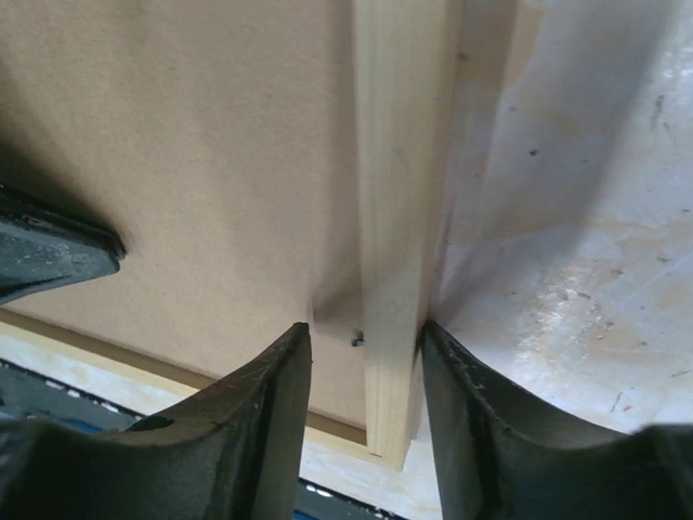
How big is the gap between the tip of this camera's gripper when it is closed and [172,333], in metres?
0.096

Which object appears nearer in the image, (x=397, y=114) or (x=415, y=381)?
(x=397, y=114)

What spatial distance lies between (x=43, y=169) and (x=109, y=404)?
0.760 feet

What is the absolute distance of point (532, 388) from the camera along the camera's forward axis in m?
0.146

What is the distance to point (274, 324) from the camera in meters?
0.165

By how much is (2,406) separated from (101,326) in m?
0.282

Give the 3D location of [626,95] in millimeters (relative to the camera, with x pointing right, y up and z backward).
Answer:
(49, 29, -78)

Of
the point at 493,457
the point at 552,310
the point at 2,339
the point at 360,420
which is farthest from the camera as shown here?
the point at 2,339

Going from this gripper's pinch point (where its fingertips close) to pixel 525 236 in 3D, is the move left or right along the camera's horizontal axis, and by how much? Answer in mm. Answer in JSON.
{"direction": "right", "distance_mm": 35}

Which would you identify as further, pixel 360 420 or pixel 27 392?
pixel 27 392

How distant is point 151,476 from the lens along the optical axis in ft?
0.153

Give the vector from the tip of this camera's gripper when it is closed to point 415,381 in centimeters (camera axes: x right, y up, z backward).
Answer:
(1.6, -1.8, -0.3)

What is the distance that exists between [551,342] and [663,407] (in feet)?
0.134

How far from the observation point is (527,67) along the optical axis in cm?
8.1

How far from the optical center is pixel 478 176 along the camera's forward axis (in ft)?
0.328

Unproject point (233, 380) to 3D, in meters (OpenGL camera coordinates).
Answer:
(-0.022, -0.024, -0.095)

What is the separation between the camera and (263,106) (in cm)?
10.5

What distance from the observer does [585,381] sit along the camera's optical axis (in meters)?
0.135

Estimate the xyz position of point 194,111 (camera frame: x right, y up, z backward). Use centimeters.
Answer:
(-3.6, 3.5, -11.3)

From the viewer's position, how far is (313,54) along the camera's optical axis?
0.092 m

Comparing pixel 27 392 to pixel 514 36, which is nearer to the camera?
pixel 514 36

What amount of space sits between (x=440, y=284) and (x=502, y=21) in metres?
0.069

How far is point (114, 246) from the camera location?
165 millimetres

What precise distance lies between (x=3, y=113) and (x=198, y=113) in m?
0.071

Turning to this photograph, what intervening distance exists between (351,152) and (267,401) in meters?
0.055

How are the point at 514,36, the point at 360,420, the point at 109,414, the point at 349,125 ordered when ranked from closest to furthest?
1. the point at 514,36
2. the point at 349,125
3. the point at 360,420
4. the point at 109,414

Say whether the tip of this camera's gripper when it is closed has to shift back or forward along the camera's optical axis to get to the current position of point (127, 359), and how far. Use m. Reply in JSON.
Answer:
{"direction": "forward", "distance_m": 0.083}
